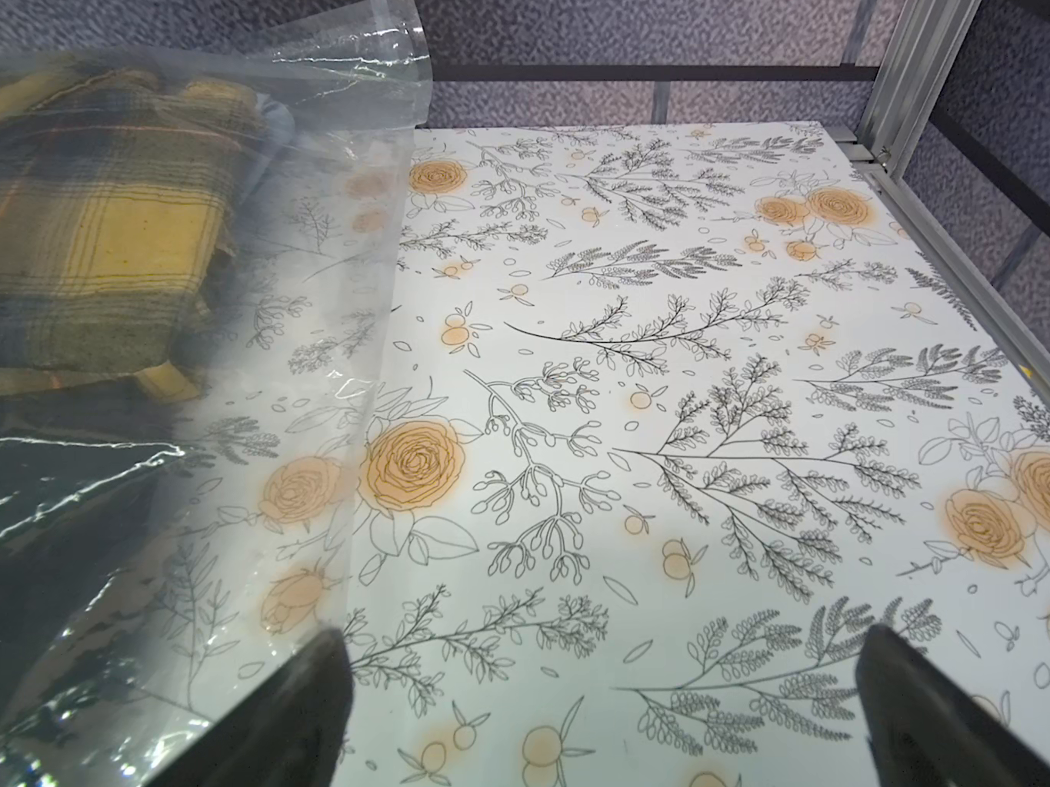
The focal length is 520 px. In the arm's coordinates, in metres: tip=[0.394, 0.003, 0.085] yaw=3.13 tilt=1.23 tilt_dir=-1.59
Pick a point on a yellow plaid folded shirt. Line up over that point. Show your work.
Yellow plaid folded shirt: at (52, 231)
Spot straight below the gripper: (592, 741)
Gap right in the image ≈ -0.218 m
Gap up in the image ≈ 0.145 m
Image right, in the arm's axes = (cos(yaw), sin(yaw)) = (cos(3.13), sin(3.13)) = (-1.000, 0.012)
Image up, in the arm's axes = (-sin(yaw), cos(yaw)) = (-0.012, -1.000)
Move = gap right × image right + gap up × image up = -0.218 × (-1.000, 0.012) + 0.145 × (-0.012, -1.000) = (0.216, -0.148) m
Goal = tip + move = (0.394, 0.003) + (0.216, -0.148) = (0.610, -0.145) m
Length of the move = √(0.216² + (-0.148)²) = 0.262 m
Lined up to begin with (within 0.02 m)? 0.262 ≥ 0.02, so no
